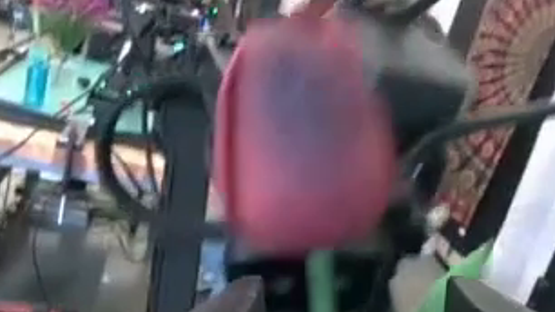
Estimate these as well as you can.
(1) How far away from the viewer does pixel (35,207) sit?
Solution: 2.57 meters.
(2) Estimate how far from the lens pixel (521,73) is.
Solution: 3.24 meters.
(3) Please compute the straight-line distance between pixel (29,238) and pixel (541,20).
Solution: 2.77 meters.
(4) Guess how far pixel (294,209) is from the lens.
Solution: 0.15 meters.
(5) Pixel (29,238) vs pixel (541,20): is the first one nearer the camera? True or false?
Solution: True.
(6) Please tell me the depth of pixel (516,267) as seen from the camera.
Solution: 2.94 meters.
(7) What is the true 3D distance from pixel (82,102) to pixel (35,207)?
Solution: 1.08 meters.
